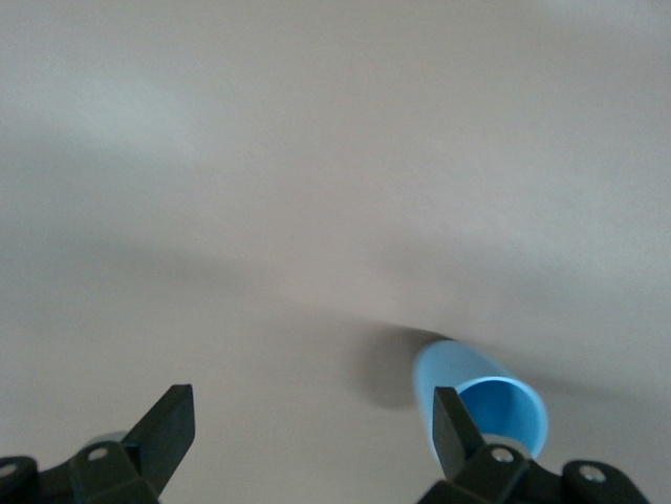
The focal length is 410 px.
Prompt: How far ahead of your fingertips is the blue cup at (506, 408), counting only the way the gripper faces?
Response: 12.1cm

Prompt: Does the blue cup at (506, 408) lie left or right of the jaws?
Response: right

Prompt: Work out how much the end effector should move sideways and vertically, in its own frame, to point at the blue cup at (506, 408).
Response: 13.1cm right, 5.8cm down

